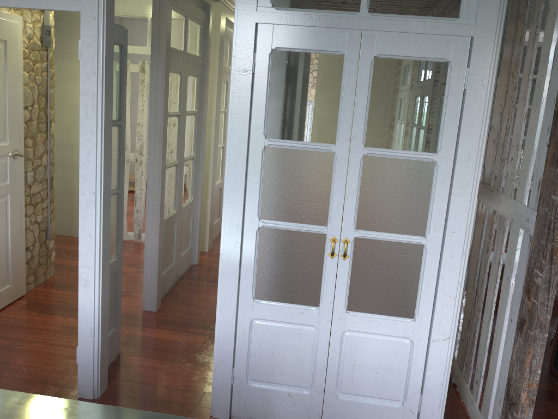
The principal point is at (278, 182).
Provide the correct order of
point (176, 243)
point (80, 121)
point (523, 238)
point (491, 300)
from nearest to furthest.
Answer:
point (523, 238) < point (80, 121) < point (491, 300) < point (176, 243)

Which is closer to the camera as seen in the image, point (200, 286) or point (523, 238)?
point (523, 238)

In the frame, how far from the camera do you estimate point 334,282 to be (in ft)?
8.37

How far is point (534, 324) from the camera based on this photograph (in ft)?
7.18

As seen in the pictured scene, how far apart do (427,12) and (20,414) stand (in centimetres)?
237

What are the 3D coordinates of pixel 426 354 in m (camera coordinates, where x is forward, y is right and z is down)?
(2.58, 0.79, 0.92)

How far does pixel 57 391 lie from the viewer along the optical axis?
2.88 metres

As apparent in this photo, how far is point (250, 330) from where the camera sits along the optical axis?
2666 mm

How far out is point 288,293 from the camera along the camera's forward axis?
8.56 feet

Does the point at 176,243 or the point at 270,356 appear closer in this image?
the point at 270,356

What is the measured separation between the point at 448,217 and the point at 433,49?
0.83 m

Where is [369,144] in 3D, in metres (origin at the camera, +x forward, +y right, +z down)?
(2.43, 0.45, -0.19)

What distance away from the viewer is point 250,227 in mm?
2559

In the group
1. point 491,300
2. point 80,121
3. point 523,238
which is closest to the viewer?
point 523,238

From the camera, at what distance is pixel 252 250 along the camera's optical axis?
2.58 metres

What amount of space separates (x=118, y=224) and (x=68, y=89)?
3031mm

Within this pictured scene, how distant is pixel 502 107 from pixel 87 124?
2.39 metres

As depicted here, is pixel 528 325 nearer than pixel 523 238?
Yes

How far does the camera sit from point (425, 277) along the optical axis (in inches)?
98.1

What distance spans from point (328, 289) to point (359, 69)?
115cm

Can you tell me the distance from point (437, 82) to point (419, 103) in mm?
128

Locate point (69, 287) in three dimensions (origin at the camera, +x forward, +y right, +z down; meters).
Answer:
(4.36, -1.89, 0.94)

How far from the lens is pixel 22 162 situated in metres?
3.90
